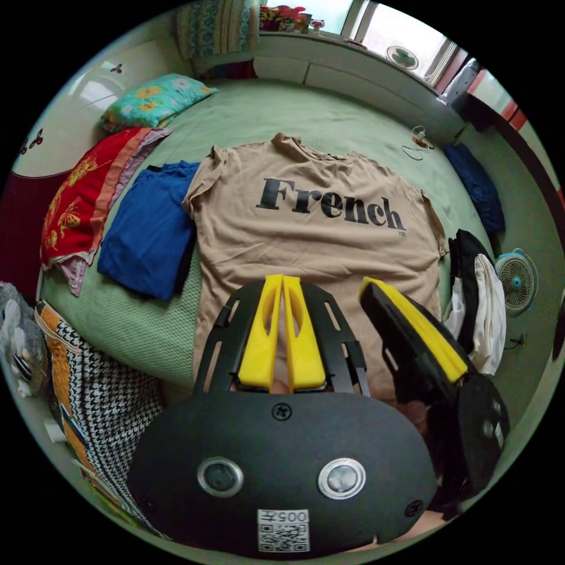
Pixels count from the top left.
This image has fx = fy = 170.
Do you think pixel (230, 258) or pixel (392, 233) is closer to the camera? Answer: pixel (230, 258)
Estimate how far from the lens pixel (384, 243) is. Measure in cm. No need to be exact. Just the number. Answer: 34
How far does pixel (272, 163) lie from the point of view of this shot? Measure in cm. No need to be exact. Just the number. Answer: 34
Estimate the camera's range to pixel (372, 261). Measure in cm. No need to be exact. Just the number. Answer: 32
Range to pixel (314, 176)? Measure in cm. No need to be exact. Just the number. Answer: 34
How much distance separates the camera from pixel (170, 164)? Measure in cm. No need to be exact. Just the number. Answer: 30
